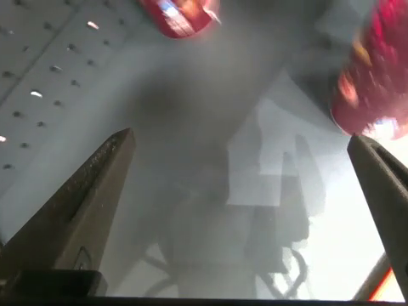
What's the depth to the grey shelf at column 202, row 170?
23.1 cm
Going by depth from the camera, is the pegboard at column 6, row 76 the nearer one relative to pixel column 146, row 65? True or false?
True
Camera-to-pixel column 28, row 232 range?
7.6 cm
